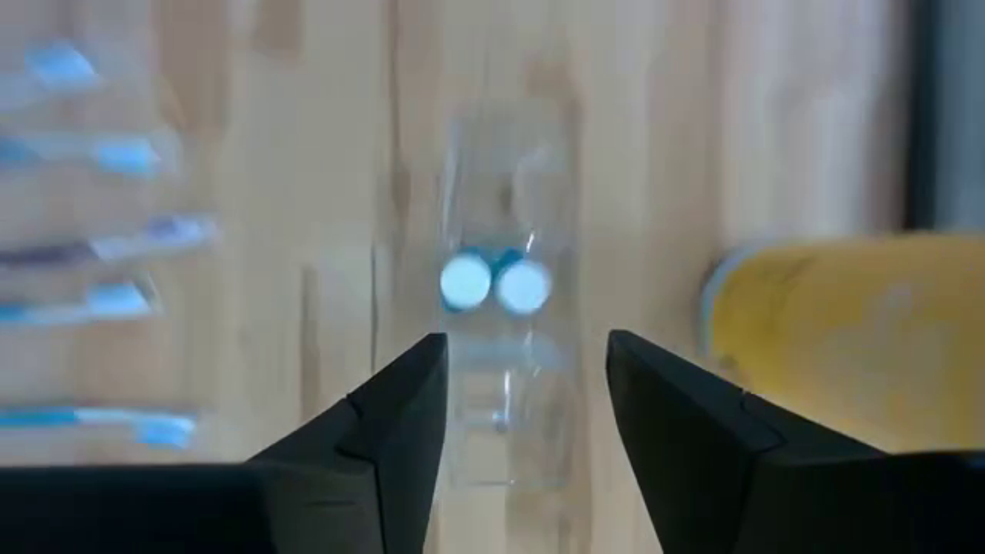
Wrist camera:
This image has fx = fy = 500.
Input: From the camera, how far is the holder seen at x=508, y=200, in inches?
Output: Approximately 12.9 inches.
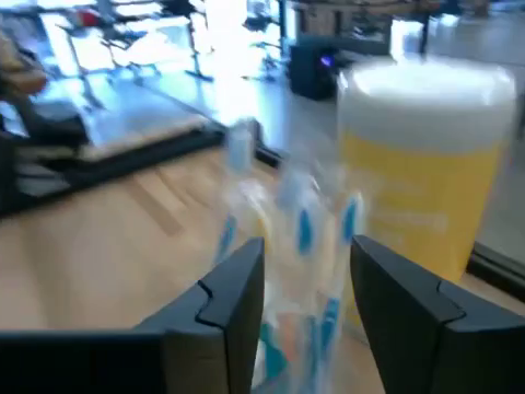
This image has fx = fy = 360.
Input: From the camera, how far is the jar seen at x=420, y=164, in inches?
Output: Approximately 7.8 inches.
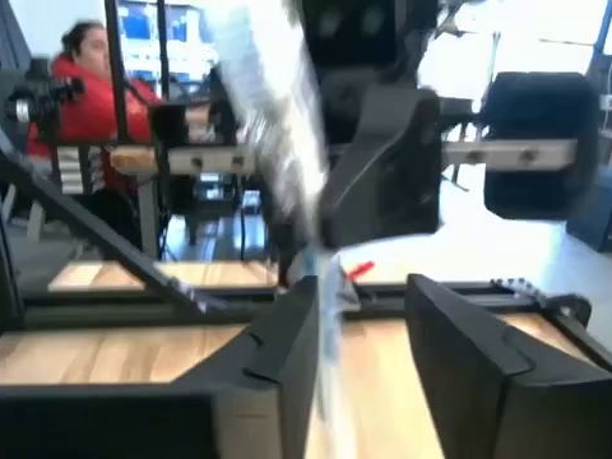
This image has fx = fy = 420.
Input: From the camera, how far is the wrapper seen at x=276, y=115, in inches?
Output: Approximately 3.9 inches.
